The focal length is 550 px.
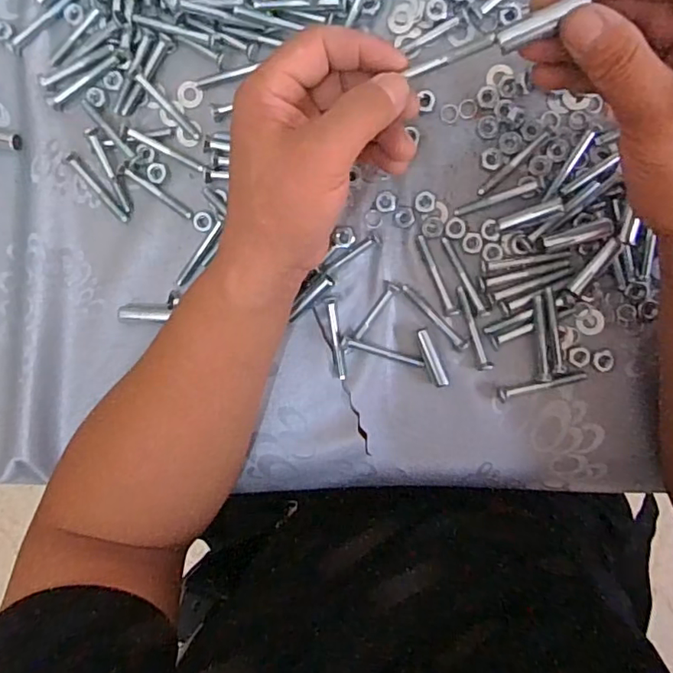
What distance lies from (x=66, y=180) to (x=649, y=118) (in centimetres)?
34.2

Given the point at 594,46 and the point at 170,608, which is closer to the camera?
the point at 594,46

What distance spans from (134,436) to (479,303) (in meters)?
0.223

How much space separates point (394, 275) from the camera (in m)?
0.360

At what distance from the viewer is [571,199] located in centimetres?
34.0

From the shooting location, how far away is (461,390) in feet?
1.200

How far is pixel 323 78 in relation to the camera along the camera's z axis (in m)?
0.280

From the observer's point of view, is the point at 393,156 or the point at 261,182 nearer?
the point at 261,182

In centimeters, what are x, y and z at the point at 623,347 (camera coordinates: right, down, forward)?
(18.2, 0.7, 35.2)

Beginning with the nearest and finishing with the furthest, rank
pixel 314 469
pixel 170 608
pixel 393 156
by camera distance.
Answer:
pixel 393 156
pixel 170 608
pixel 314 469

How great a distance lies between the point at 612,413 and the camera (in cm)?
35.9

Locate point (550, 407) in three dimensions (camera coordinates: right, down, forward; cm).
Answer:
(14.0, 4.6, 36.3)

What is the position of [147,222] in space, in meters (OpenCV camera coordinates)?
(-0.127, -0.076, 0.372)

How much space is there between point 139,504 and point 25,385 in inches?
5.61

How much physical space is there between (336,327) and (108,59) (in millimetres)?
225

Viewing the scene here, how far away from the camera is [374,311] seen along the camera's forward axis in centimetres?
36.0

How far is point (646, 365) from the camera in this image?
349mm

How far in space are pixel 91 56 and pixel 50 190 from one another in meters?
0.091

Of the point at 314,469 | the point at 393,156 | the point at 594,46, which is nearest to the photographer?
the point at 594,46

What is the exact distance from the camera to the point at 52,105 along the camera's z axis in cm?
36.1

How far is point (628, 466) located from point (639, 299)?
0.364ft

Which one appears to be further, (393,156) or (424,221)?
(424,221)

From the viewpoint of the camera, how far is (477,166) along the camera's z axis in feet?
1.139
